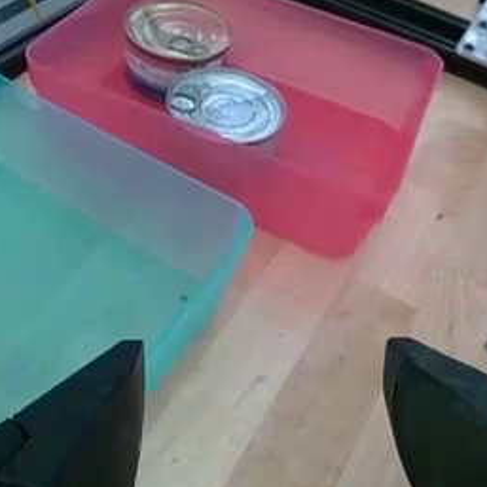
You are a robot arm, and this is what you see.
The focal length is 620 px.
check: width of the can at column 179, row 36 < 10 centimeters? yes
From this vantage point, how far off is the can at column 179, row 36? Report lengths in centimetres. roughly 46.9 centimeters
